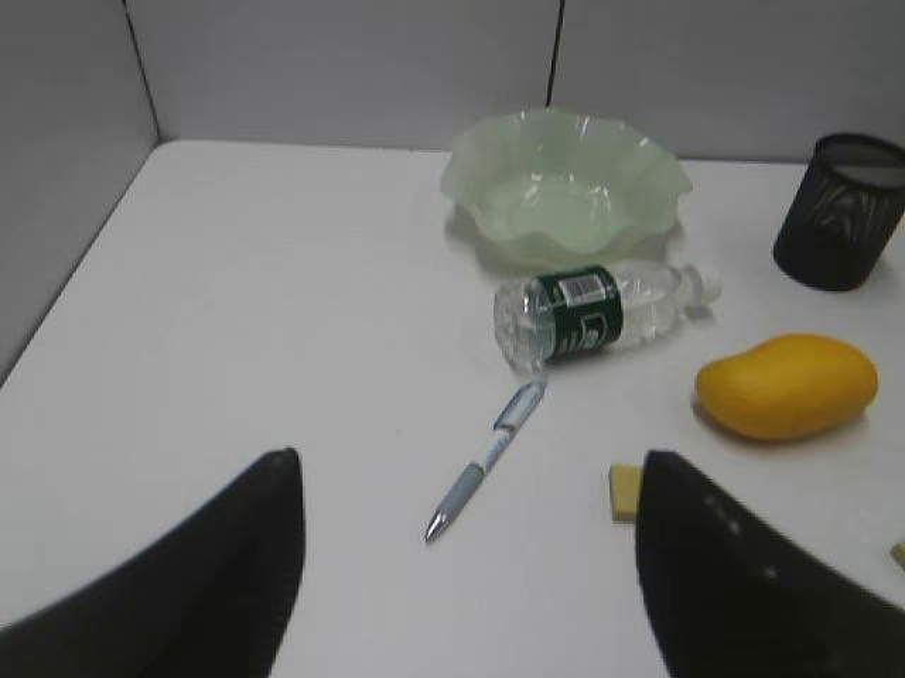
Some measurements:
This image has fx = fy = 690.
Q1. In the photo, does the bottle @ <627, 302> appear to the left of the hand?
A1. No.

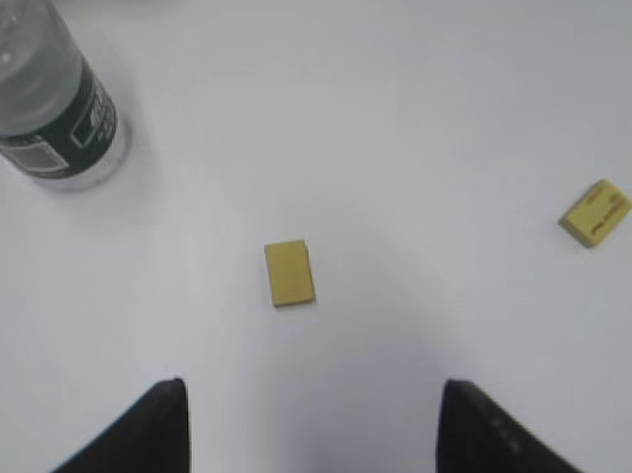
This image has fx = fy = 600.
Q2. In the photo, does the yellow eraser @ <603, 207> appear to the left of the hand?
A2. No.

